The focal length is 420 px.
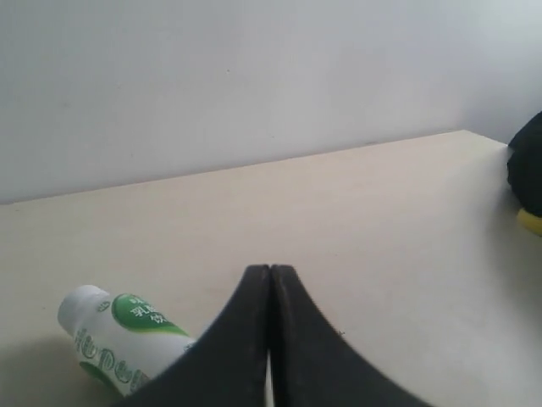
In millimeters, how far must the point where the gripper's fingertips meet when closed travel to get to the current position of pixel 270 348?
19

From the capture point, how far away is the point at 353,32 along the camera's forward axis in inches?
28.59

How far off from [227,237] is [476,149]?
0.63 metres

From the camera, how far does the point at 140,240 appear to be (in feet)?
1.66

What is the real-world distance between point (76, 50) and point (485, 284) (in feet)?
1.84

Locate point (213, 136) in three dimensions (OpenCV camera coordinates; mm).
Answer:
(-91, -79, 686)

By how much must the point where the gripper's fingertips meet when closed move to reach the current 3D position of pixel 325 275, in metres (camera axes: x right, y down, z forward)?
(0.061, 0.069, 0.344)

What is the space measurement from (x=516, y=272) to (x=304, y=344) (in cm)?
50.9

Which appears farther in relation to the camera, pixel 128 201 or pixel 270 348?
pixel 128 201

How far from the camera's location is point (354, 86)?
2.584 ft

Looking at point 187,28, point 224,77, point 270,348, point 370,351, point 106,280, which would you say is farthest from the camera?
point 224,77

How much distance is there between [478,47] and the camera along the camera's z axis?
0.91m

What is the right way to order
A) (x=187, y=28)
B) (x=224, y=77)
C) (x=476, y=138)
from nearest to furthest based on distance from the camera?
(x=187, y=28) → (x=224, y=77) → (x=476, y=138)

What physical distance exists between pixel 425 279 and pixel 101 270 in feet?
1.17

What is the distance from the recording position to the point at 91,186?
0.62m

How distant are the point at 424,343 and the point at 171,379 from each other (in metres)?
0.37

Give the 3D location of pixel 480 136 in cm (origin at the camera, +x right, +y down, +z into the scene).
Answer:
(49.1, -11.1, 97.8)

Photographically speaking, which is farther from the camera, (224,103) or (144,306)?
(224,103)

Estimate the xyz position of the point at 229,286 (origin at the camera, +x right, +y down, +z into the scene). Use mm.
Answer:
(-42, 106, 438)

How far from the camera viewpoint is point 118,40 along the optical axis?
1.793ft

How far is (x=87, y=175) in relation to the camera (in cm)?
61.1

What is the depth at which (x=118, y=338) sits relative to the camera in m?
0.29

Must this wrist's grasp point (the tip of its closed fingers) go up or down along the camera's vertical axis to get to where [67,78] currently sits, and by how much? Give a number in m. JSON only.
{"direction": "up", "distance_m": 0.168}

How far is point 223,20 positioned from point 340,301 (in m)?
0.42

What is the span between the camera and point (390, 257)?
0.50 meters

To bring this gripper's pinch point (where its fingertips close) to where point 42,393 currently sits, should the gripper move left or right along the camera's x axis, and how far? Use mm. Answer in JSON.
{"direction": "left", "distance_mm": 171}

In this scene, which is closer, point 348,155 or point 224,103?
point 224,103
